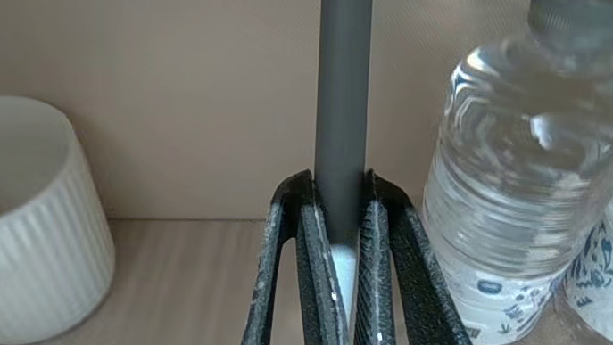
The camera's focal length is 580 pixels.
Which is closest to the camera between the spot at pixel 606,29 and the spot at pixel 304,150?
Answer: The spot at pixel 606,29.
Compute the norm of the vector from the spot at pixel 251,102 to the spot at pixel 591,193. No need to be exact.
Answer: About 0.18 metres.
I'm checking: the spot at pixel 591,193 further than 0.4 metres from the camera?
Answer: No.
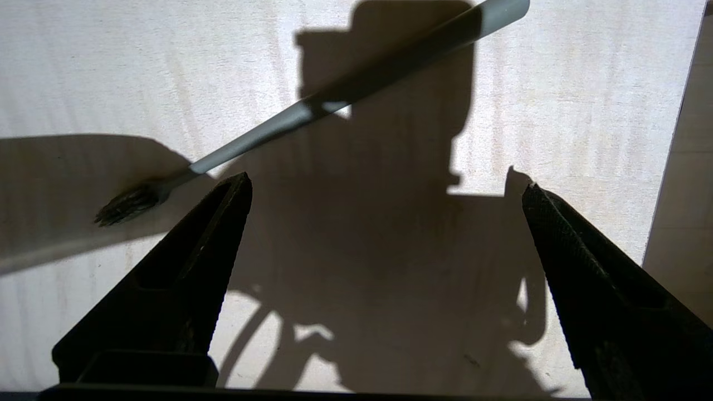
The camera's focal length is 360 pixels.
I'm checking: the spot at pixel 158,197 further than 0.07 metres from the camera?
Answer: Yes.
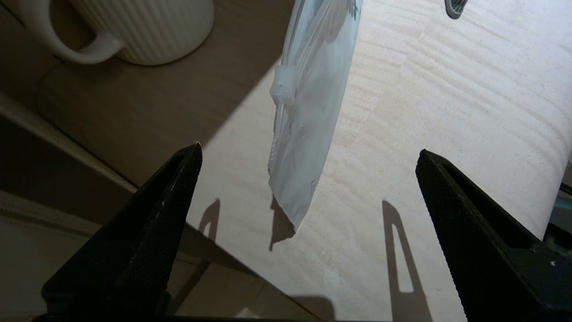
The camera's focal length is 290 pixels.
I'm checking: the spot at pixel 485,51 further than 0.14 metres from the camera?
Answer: Yes.
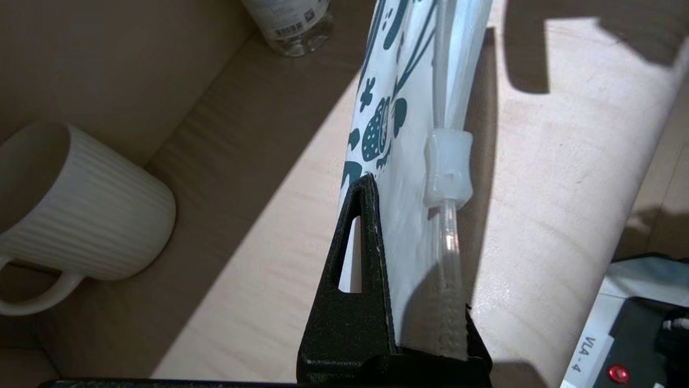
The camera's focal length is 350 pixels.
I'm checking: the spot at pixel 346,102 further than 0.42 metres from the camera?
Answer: No.
